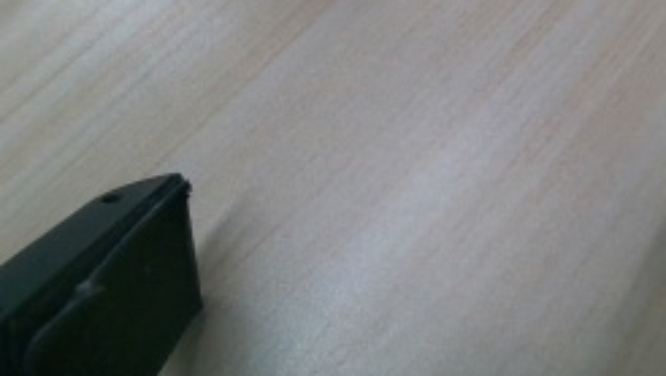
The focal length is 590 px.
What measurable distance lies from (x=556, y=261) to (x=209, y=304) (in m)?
0.058

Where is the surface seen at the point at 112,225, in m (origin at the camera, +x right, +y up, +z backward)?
(-0.025, -0.004, -0.072)

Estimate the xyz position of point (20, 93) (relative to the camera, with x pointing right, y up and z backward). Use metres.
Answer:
(-0.060, 0.019, -0.124)

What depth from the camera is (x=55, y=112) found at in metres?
0.121

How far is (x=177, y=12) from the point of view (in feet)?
0.417

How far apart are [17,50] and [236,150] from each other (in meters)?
0.054

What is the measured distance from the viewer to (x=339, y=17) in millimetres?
121

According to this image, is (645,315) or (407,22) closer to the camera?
(645,315)

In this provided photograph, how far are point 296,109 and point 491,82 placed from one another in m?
0.038

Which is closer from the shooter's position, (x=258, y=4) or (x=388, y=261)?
(x=388, y=261)

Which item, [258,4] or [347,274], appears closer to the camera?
[347,274]

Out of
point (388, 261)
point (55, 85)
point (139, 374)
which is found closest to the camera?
point (139, 374)

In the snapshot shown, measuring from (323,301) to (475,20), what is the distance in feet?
0.211

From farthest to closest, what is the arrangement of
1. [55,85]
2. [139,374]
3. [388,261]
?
[55,85], [388,261], [139,374]

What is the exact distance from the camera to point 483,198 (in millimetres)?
101

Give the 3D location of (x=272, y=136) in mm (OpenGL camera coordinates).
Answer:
(-11, 10, -112)

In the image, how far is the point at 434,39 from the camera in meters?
0.116

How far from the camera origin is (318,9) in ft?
0.403

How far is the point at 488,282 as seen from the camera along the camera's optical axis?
95mm

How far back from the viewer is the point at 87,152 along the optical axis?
11.6 cm

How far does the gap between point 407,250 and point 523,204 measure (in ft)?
0.072

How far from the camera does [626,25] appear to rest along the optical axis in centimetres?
11.2

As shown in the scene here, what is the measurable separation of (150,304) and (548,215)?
0.209 ft
